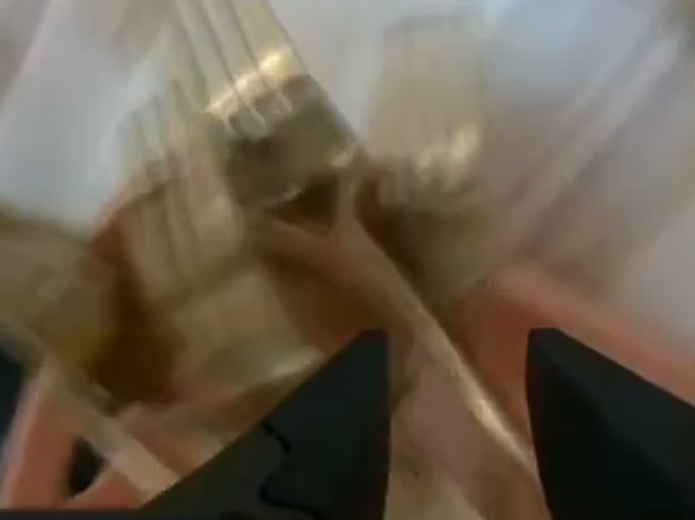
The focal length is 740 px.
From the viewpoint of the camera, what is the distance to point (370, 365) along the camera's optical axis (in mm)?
91

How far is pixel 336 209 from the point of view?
0.148 m

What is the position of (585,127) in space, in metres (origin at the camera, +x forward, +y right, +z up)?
(0.171, 0.057, 0.032)

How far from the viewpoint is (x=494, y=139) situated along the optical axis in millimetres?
182

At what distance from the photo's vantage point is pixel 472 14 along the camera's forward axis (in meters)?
0.181

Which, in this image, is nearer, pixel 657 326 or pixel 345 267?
pixel 345 267

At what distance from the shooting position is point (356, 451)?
71mm

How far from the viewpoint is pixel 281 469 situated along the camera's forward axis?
0.066 m

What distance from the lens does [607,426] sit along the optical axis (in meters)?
0.074

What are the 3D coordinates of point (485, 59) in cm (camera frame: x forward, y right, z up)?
(18.1, 3.5, 5.0)

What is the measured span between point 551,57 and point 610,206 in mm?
39

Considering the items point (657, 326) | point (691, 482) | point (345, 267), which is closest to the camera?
point (691, 482)

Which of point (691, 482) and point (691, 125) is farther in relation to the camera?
point (691, 125)

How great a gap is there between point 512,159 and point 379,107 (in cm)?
3.9

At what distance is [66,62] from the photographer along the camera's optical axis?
246 mm

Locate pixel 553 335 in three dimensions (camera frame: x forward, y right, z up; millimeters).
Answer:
(102, 29, -11)

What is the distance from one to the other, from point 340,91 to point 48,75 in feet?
0.367

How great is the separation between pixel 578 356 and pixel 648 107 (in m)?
0.094

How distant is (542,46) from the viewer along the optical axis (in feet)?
0.570

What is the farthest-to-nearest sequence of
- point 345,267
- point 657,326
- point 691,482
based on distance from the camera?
point 657,326 > point 345,267 > point 691,482

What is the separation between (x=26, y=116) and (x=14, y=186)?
0.082ft

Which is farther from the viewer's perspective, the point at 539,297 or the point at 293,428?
the point at 539,297
